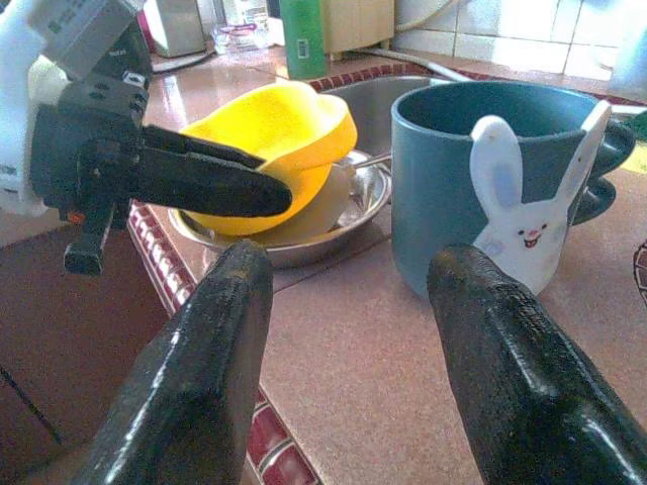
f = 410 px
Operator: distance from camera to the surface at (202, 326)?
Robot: 2.5 inches
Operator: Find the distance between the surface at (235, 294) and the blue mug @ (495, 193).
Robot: 4.1 inches
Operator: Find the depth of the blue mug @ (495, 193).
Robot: 5.5 inches
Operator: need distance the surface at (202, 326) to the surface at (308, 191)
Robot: 6.3 inches
